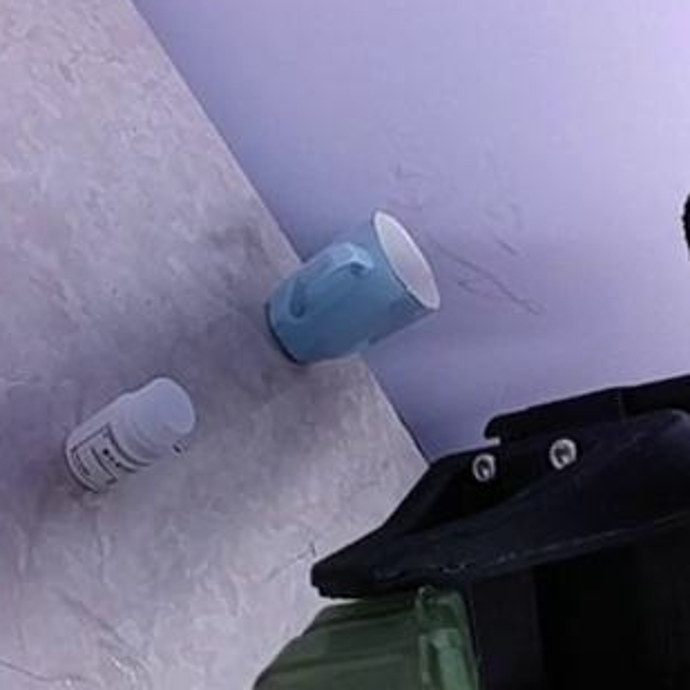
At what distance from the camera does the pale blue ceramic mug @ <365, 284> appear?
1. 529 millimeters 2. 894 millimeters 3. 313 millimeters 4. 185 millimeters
1. 529 millimeters

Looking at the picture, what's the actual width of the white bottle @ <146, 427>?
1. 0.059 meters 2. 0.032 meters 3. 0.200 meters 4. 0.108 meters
2. 0.032 meters

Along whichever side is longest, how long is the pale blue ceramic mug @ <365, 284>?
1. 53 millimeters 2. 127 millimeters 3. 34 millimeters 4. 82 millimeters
2. 127 millimeters

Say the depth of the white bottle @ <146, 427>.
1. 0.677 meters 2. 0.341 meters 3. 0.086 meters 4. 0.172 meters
2. 0.341 meters

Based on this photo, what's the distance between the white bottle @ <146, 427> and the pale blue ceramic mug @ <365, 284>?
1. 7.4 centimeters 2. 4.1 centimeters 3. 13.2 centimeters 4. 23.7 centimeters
4. 23.7 centimeters

